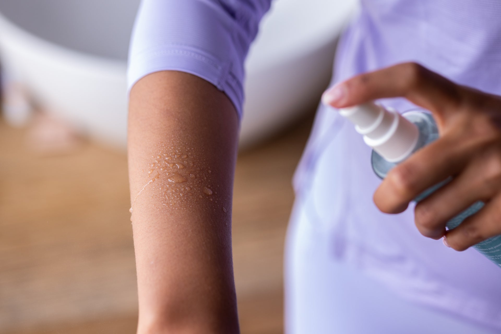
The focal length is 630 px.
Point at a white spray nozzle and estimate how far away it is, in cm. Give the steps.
Pixel: (383, 130)
Edges: (343, 108), (413, 149)
Size in pixels = sqrt((413 - 343)^2 + (149 - 108)^2) = 81 px
Physical size: about 3.8 cm
Distance from the camera = focal length * physical size / size in pixels = 630 * 3.8 / 81 = 29.6 cm
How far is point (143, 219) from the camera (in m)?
0.300
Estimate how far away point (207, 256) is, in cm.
28.8
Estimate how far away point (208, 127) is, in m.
0.316
